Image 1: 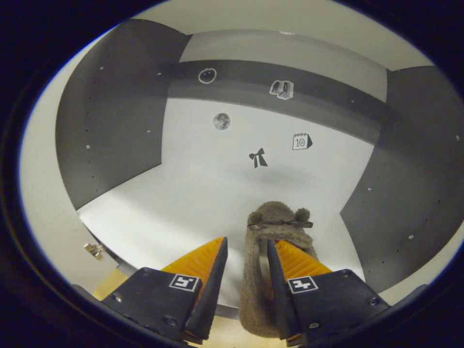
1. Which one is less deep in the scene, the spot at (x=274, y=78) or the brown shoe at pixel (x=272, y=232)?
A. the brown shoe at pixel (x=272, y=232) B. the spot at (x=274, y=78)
A. the brown shoe at pixel (x=272, y=232)
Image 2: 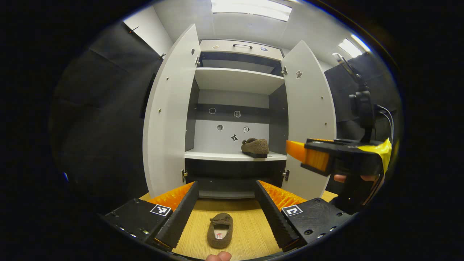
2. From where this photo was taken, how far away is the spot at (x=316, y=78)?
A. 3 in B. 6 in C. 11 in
C. 11 in
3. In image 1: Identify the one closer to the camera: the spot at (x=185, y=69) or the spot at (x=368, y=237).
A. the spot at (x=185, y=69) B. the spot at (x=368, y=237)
B. the spot at (x=368, y=237)
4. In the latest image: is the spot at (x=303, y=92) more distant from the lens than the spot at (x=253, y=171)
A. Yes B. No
B. No
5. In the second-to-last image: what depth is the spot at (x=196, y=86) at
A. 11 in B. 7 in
A. 11 in
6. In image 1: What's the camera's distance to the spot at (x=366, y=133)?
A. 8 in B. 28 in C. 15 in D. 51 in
A. 8 in
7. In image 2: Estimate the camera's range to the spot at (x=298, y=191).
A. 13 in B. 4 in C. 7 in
A. 13 in
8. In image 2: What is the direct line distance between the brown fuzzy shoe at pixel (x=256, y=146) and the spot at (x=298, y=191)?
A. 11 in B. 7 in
A. 11 in
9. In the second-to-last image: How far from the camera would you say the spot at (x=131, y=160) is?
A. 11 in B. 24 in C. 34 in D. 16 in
A. 11 in
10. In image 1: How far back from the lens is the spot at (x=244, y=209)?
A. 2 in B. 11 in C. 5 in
B. 11 in
